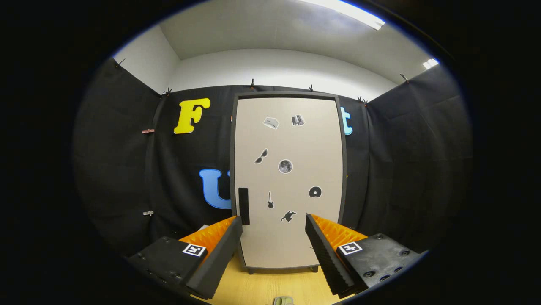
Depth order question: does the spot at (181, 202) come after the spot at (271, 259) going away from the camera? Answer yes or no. yes
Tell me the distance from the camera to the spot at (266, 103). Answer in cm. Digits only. 43.2
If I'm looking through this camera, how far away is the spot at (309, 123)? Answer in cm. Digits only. 42.6
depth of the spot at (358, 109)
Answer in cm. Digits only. 104.2
